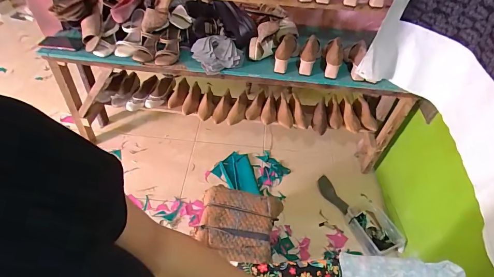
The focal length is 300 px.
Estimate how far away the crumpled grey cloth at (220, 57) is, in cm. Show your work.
Endpoints: (191, 56), (243, 56)
Actual span ≈ 21.2 cm
Span in the image = 243 - 191 = 52 px
Distance = focal length · actual span / span in the image = 300 · 21.2 / 52 = 122.3 cm
